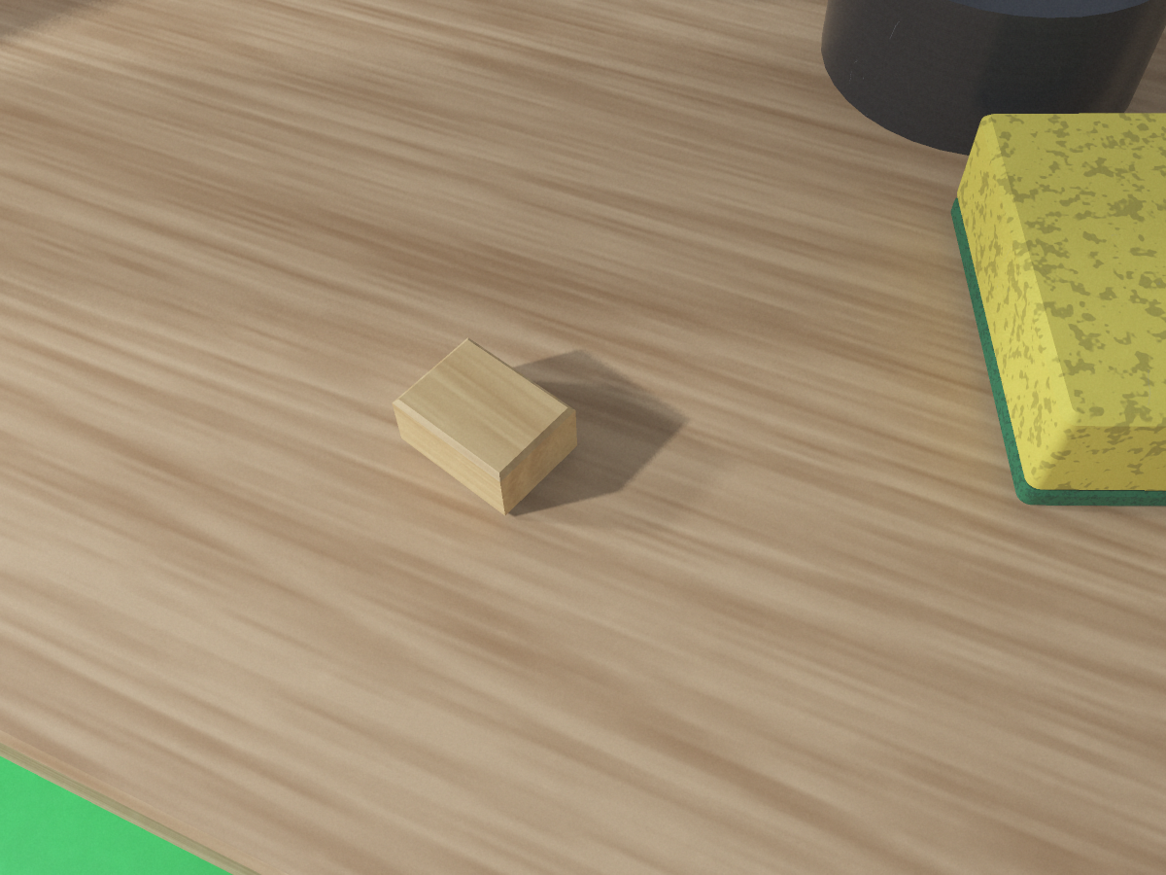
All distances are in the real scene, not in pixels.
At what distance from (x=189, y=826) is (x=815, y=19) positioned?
31.0 cm

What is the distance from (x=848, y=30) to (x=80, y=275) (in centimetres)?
23.7

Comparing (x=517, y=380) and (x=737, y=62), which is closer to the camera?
(x=517, y=380)

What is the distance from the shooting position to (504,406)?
0.27 metres

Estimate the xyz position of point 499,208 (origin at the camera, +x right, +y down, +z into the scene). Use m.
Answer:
(-0.024, -0.067, 0.331)

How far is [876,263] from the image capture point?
315mm

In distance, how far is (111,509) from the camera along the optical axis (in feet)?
0.90

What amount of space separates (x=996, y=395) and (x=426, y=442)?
0.14 metres

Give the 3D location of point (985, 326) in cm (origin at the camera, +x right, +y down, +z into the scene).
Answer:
(10.5, -2.9, 29.4)

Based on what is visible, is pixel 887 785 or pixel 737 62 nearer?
pixel 887 785

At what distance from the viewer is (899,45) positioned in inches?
12.77

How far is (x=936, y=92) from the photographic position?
1.073 feet

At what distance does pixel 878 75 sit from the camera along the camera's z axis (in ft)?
1.10

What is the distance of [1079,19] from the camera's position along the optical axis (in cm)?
30.0

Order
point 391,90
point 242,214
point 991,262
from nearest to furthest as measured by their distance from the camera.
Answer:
point 991,262 → point 242,214 → point 391,90

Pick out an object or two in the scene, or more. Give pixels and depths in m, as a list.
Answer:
- block (486, 425): 0.265 m

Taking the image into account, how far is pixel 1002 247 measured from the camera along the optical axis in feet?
0.92

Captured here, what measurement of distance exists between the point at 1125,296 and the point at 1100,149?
0.166 ft
